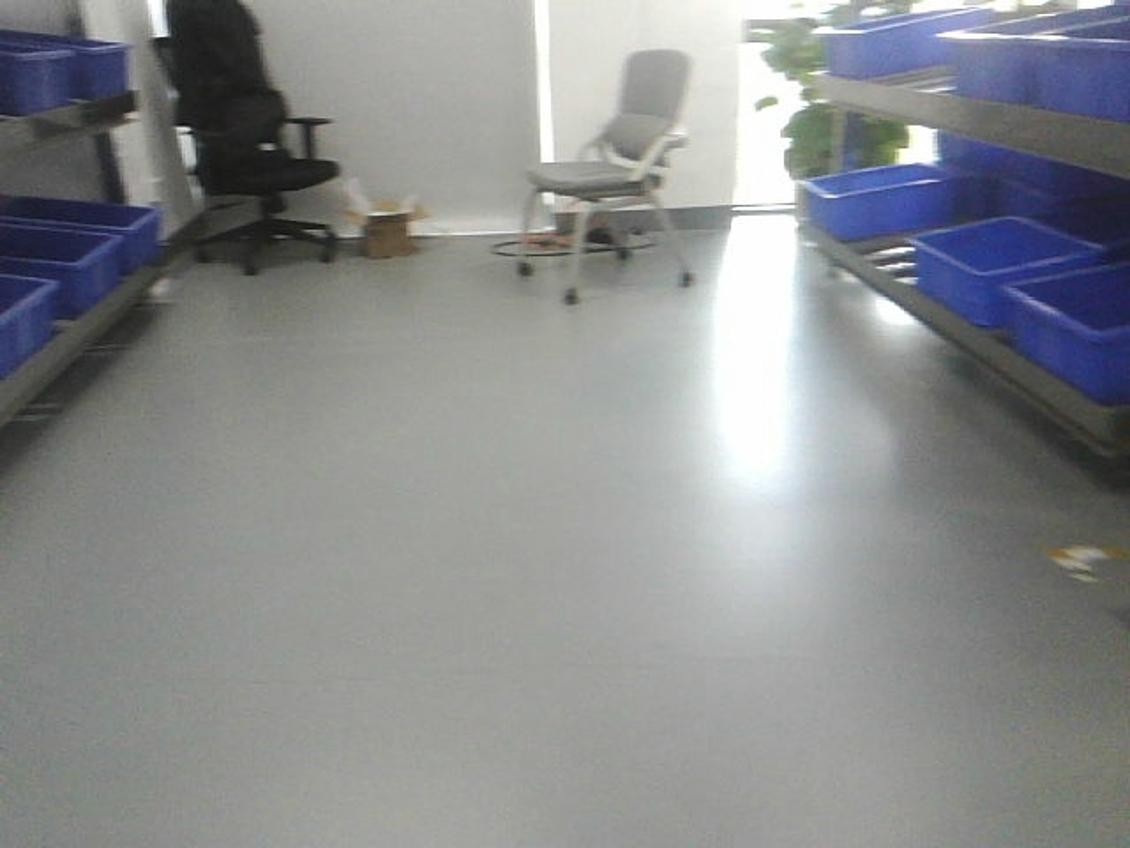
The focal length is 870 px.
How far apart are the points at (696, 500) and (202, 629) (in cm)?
103.9
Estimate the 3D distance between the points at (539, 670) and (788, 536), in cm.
63.0
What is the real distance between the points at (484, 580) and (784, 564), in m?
0.586
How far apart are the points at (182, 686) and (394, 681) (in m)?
0.348
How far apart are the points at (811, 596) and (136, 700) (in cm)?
115.9
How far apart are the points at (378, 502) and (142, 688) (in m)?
0.638
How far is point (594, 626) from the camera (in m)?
1.529
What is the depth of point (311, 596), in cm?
164.0
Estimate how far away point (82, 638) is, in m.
1.547
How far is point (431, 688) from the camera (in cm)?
139.8
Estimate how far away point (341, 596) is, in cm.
163.8
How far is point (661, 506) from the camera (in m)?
1.929
